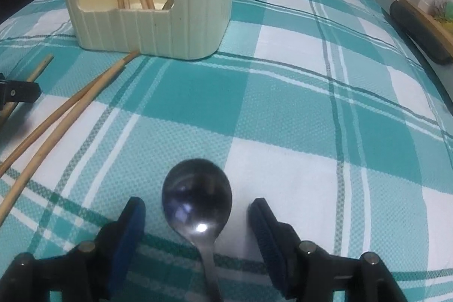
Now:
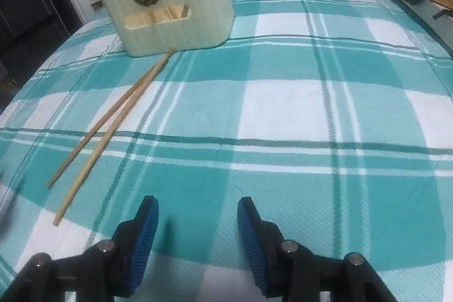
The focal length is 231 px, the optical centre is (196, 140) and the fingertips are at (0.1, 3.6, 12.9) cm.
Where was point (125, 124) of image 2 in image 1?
[42, 173]
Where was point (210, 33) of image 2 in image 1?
[194, 39]
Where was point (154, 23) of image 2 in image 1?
[118, 9]
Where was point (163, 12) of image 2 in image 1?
out of view
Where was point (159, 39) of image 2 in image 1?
[120, 33]
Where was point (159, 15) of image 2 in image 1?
out of view
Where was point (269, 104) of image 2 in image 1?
[263, 189]
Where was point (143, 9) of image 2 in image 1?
out of view
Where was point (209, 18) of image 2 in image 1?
[197, 16]
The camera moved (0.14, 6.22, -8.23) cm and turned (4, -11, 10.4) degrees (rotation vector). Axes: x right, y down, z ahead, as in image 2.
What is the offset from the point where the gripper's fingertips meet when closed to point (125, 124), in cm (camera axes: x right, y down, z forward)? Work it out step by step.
Same point in image 1: (42, 173)
Lens distortion: too large to triangulate
Depth ≈ 22.7 cm
Right of the camera ≈ -7.2 cm
Down from the camera ≈ -1.6 cm
From the fingertips = (right, down, depth) − fingertips = (-7.2, -1.6, 22.7) − (0.1, 3.6, 12.9) = (-7.3, -5.2, 9.8) cm
Between the fingers? no
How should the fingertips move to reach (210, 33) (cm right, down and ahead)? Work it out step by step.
Same point in image 1: (194, 39)
Lens distortion: too large to triangulate
Depth ≈ 26.9 cm
Right of the camera ≈ 1.8 cm
Down from the camera ≈ -13.5 cm
From the fingertips = (right, down, depth) − fingertips = (1.8, -13.5, 26.9) − (0.1, 3.6, 12.9) = (1.7, -17.1, 14.0) cm
Between the fingers? no
